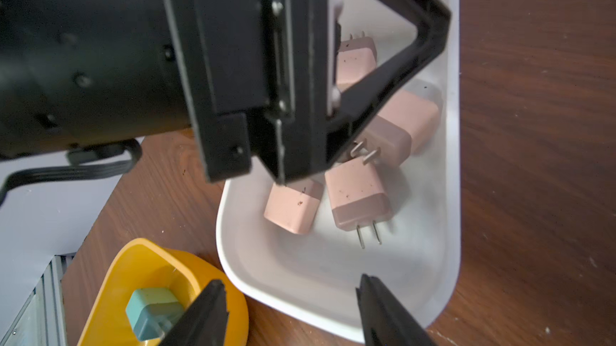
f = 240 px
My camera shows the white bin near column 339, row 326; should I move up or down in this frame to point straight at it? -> Aiming the end effector at the white bin near column 339, row 326 requires, in the camera image, a move down.
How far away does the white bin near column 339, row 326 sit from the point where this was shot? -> The distance between the lens and the white bin near column 339, row 326 is 126 millimeters.
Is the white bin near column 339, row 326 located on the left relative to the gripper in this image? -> Nope.
